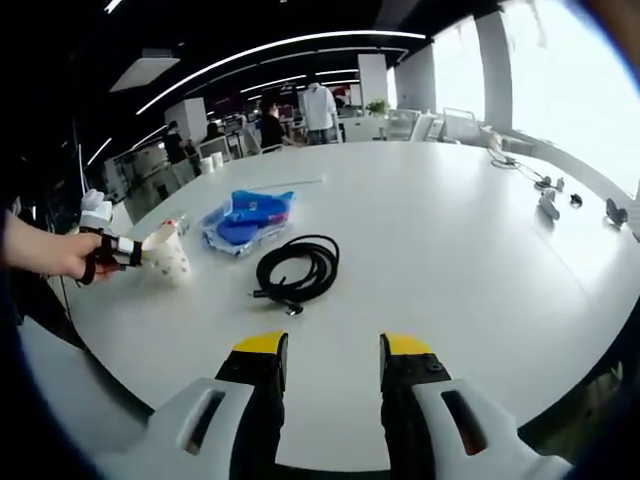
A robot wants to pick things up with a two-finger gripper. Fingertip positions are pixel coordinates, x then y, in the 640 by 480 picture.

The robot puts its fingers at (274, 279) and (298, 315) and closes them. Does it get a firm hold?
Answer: No

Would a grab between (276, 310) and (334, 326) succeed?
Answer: No

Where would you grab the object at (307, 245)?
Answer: [[301, 270], [347, 255]]

